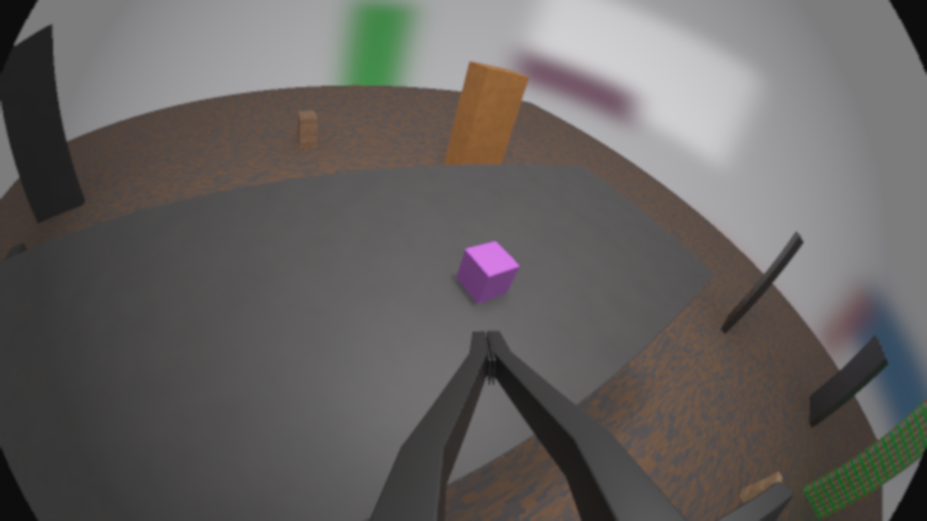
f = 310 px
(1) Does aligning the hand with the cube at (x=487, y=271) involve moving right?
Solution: Yes
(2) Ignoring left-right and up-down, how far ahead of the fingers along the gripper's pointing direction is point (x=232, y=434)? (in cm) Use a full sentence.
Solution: Along where the gripper points, the separation between its tips and point (x=232, y=434) is 4 cm.
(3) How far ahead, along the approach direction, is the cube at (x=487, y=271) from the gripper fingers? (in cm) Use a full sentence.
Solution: Ignoring sideways offset, the cube at (x=487, y=271) is ahead of the fingertips along the gripper's pointing direction by 24 cm.
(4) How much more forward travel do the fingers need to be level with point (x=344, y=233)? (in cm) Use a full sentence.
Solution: The forward distance from the fingertips along the approach axis to point (x=344, y=233) is 32 cm.
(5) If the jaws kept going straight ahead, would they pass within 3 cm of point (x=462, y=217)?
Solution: No
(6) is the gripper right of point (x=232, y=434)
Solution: Yes
